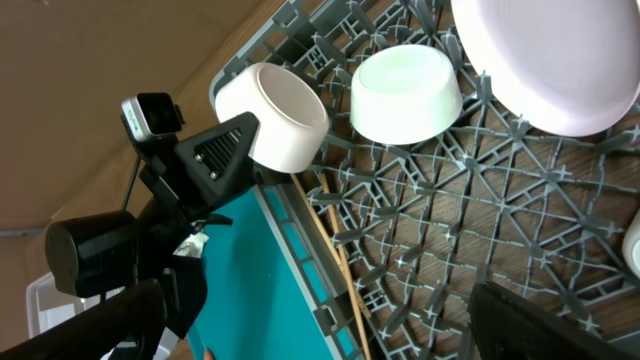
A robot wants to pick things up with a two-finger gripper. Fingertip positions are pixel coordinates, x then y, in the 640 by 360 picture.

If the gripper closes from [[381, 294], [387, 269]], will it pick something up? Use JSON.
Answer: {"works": false, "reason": "slips"}

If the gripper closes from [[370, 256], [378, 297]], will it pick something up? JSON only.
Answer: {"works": true}

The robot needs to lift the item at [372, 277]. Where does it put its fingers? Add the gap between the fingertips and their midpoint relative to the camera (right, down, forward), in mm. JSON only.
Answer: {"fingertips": [[370, 290], [374, 265]], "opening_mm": 29, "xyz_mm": [62, 112, 365]}

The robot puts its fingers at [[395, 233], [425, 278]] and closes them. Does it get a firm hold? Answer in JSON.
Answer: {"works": true}

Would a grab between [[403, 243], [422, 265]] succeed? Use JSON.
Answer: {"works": true}

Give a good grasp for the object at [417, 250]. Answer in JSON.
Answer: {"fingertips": [[402, 242], [423, 266]]}

